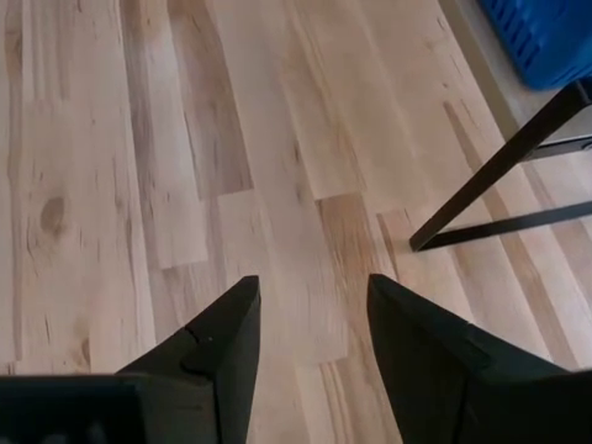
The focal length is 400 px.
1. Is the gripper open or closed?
It is open.
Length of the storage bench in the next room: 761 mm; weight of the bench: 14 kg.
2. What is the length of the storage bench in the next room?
The storage bench in the next room is 761 mm long.
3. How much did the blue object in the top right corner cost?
Can't tell from the photo.
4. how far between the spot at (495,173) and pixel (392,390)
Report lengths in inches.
It comes to 6 in.
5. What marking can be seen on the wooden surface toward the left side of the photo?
There is a dark, roundish knot in the wood there.
